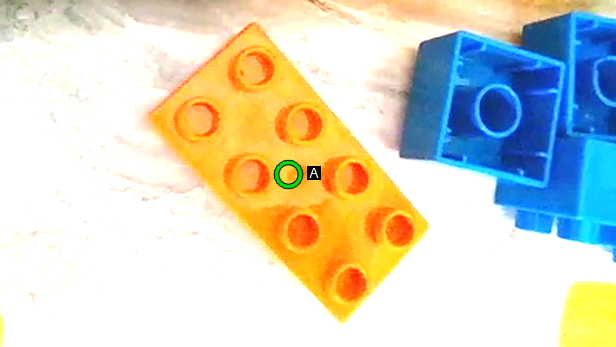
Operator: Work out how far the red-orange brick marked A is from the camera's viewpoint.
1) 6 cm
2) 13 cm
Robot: 2) 13 cm
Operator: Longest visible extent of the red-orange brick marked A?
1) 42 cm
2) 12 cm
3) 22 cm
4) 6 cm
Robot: 4) 6 cm
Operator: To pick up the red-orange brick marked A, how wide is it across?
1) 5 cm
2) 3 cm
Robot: 2) 3 cm
